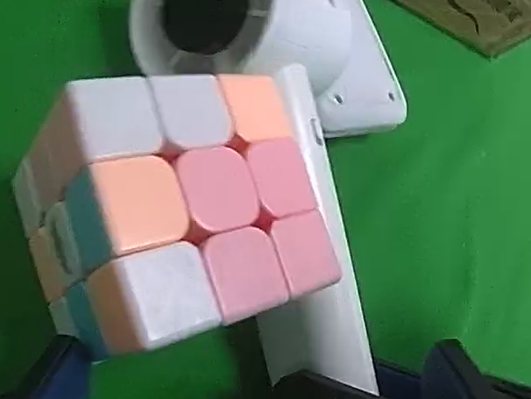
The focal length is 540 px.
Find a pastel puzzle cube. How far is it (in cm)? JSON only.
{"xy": [166, 196], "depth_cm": 10.6}
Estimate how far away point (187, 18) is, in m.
0.16
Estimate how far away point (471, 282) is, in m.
0.27
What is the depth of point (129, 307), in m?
0.10
